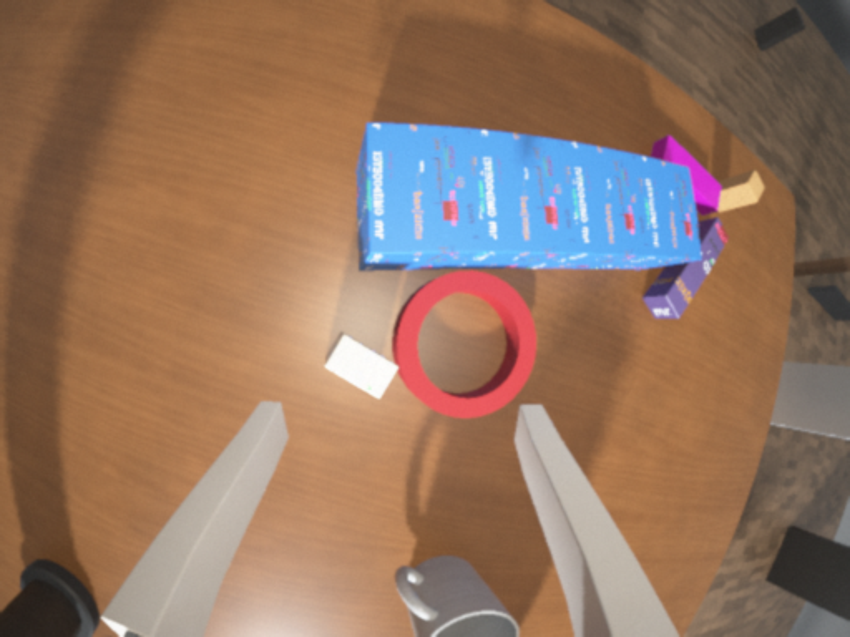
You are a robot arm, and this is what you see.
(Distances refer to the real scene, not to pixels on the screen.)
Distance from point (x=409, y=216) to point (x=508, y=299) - 11 cm
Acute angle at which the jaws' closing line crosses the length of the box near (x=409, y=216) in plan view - 3 deg
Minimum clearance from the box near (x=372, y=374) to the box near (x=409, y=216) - 4 cm
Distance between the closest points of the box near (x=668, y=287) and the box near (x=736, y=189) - 5 cm
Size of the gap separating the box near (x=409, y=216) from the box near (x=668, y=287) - 2 cm
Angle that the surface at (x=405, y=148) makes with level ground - 0 deg
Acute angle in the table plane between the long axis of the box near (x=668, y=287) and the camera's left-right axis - 43 deg
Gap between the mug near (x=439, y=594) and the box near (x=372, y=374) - 14 cm
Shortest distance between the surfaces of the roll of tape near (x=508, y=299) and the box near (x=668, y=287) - 13 cm
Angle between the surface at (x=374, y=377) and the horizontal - 0 deg
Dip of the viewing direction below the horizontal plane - 77 deg
